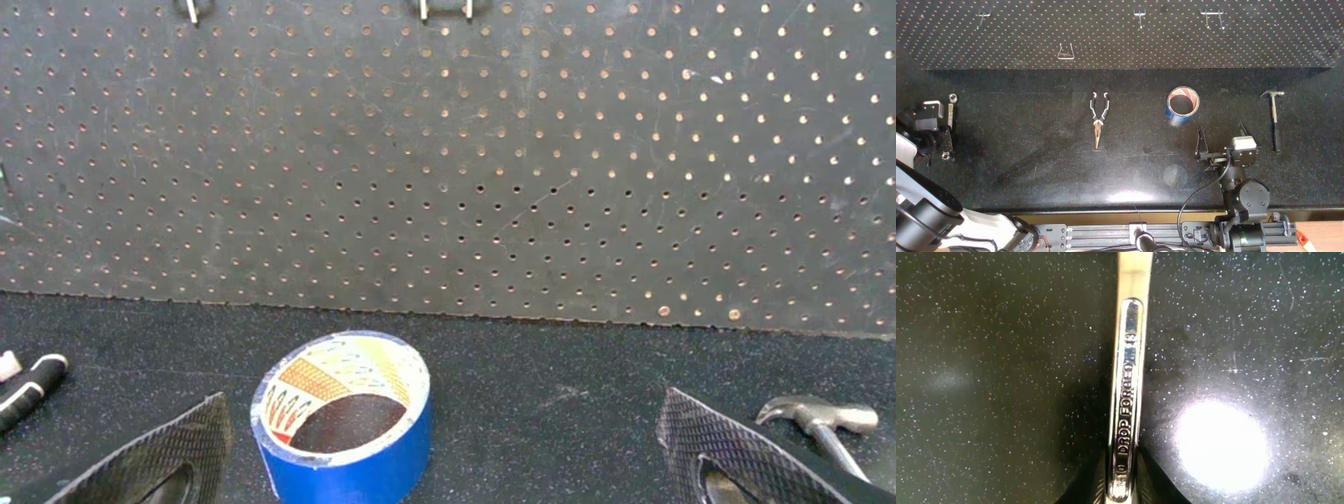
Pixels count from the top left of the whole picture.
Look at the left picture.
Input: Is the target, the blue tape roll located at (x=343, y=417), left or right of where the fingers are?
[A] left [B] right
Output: A
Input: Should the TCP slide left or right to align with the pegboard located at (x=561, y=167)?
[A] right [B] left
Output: A
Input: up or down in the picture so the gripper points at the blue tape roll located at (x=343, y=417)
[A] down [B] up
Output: A
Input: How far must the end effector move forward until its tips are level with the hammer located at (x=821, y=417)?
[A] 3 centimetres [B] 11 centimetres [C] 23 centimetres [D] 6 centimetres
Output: B
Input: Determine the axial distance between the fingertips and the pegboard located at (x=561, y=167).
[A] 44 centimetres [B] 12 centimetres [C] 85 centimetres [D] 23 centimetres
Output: D
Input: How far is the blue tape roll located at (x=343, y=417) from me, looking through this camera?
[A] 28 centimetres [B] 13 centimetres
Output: A
